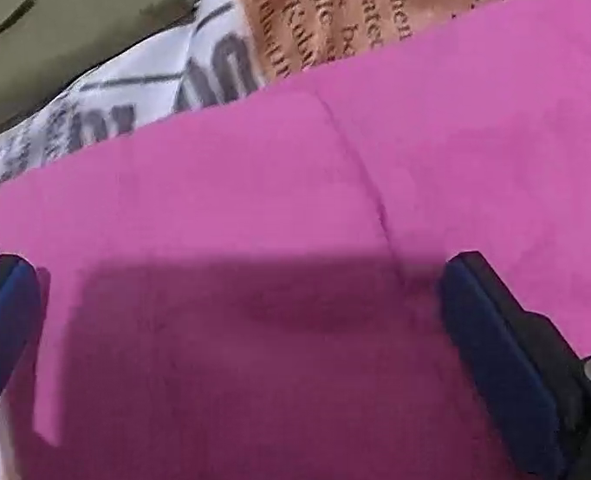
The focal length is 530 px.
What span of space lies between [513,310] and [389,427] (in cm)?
3.2

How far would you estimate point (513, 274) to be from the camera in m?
0.118

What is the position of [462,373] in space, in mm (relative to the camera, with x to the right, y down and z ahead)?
(35, 29, 105)

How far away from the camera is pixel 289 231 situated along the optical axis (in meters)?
0.120

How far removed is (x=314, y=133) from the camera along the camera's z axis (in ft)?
0.429

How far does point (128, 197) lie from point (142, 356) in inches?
1.57

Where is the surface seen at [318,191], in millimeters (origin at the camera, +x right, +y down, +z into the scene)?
(5, -11, 125)

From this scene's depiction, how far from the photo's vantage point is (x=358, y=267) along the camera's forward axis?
11.8 centimetres

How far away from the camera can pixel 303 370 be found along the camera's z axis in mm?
108

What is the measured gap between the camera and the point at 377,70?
5.51 inches

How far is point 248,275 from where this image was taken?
0.380 ft

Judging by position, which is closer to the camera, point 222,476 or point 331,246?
point 222,476

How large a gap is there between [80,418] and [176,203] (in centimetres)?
5.5

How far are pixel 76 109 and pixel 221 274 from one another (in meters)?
0.089

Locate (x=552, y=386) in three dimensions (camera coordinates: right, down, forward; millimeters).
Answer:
(41, 25, 76)

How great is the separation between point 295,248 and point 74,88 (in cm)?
10.0

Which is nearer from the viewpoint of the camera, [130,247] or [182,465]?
[182,465]

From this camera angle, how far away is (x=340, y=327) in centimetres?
11.3

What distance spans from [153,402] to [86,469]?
0.021 metres

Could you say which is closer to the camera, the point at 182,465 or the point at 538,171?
the point at 182,465

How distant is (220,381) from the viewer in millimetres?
105
